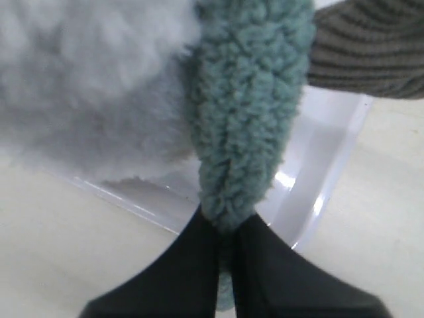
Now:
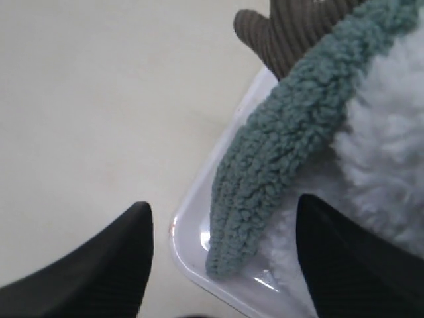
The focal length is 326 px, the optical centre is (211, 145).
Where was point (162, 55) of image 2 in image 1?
out of view
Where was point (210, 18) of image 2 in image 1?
out of view
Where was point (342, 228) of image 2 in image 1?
on the gripper
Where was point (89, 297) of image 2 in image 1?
on the gripper
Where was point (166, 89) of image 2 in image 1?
out of view
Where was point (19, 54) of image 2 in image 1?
out of view
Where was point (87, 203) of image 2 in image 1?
out of view
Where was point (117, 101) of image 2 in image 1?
out of view
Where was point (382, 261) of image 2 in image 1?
on the gripper
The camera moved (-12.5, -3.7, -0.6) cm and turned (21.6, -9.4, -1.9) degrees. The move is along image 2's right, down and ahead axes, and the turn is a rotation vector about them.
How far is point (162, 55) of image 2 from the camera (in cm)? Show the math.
Match in image 1: out of view, so can't triangulate
Depth ≈ 32.0 cm
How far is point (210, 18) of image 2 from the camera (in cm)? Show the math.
Match in image 1: out of view, so can't triangulate
Depth ≈ 33.3 cm
